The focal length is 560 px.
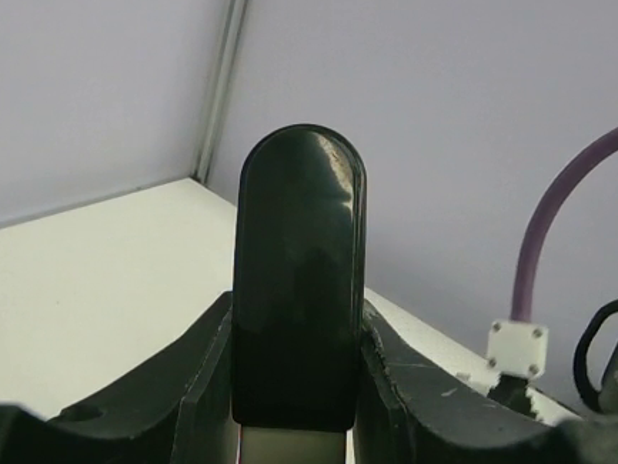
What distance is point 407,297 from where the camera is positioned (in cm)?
83.9

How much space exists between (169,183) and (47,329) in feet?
1.327

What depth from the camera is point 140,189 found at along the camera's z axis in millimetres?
892

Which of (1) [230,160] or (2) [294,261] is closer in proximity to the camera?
(2) [294,261]

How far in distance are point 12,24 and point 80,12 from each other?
88mm

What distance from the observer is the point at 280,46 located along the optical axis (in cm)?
84.9

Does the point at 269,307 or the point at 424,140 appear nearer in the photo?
the point at 269,307

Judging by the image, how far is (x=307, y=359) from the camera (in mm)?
111

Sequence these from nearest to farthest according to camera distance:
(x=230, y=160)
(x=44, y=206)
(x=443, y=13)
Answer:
(x=443, y=13) → (x=44, y=206) → (x=230, y=160)

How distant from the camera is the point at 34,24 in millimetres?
619

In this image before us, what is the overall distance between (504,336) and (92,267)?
1.895ft

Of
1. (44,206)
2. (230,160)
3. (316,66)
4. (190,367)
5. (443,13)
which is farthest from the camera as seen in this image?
(230,160)

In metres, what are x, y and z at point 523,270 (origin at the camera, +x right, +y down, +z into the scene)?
(0.079, 0.014, 0.208)

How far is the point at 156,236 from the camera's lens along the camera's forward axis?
2.529 feet

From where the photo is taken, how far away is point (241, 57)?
894 millimetres

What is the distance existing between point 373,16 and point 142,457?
0.780 m

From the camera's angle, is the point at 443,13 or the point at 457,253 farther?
the point at 457,253

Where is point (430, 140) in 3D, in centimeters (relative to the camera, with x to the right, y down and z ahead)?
(16.3, -12.3, 76.1)

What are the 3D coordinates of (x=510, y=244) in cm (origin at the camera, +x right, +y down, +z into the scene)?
(26.3, 1.7, 73.9)

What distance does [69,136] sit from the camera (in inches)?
28.88

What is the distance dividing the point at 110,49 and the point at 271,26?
0.251m

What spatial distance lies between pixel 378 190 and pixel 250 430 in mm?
725

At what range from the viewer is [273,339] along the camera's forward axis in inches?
4.40
